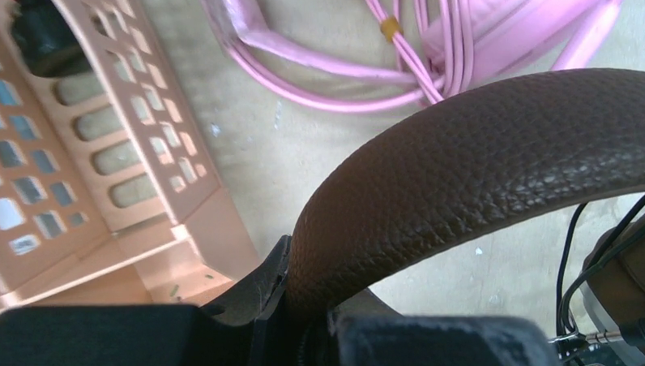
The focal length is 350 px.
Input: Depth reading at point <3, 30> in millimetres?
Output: About 205 millimeters from the camera.
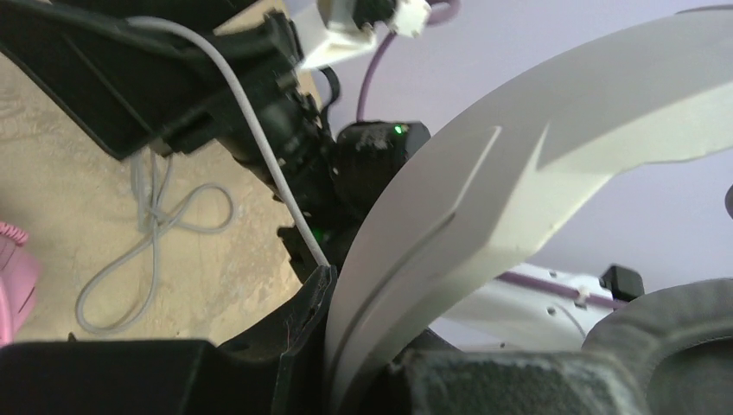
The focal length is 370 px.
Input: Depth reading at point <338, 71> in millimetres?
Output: About 618 millimeters from the camera.
